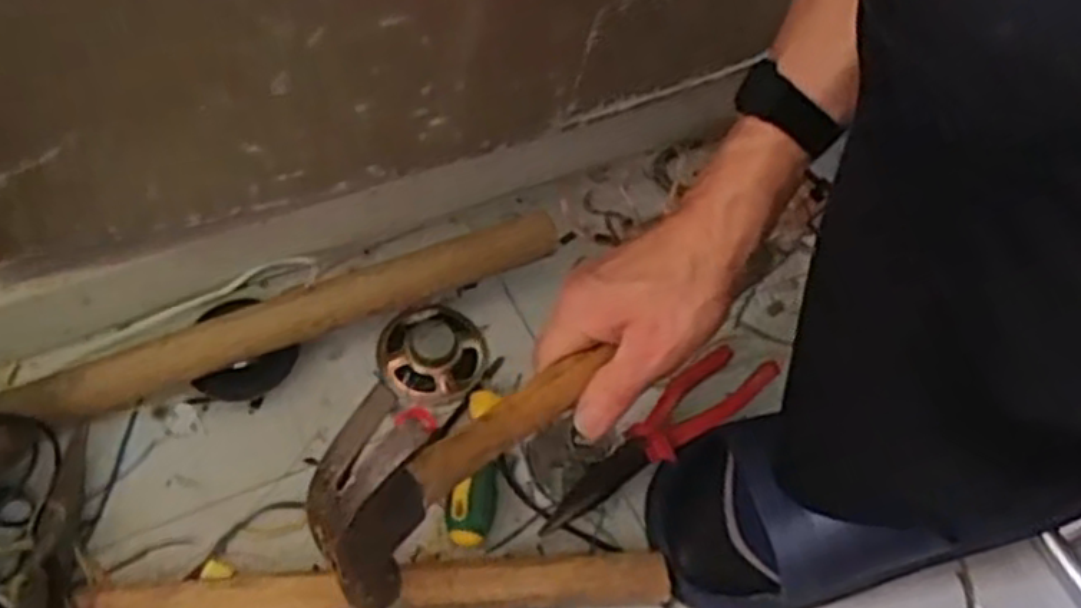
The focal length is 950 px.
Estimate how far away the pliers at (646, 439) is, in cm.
58.9
